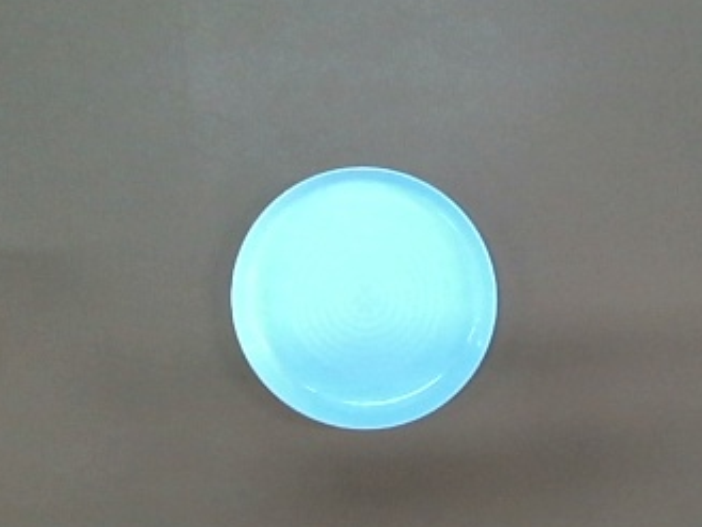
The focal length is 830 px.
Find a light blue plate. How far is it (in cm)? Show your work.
Pixel: (365, 276)
Opposite edges: (231, 297), (496, 297)
Size in pixels = 496 - 231 = 265 px
True size: about 18.4 cm
Depth = focal length * true size / size in pixels = 830 * 18.4 / 265 = 57.6 cm
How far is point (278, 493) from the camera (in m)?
0.622
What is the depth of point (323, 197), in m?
0.568
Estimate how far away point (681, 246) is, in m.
0.596
